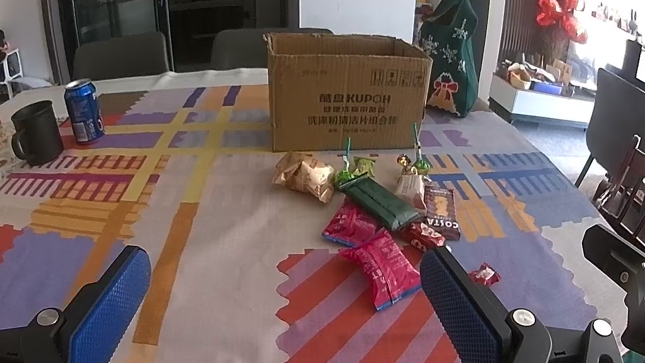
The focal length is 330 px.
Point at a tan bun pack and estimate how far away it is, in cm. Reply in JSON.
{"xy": [304, 173], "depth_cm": 37.9}
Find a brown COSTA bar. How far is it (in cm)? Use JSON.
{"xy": [442, 212], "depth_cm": 34.3}
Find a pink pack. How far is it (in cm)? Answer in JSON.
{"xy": [382, 269], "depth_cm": 26.2}
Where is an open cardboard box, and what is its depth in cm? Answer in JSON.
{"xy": [345, 92], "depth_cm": 43.2}
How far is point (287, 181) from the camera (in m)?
0.386
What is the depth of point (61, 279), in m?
0.262
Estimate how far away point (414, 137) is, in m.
0.476
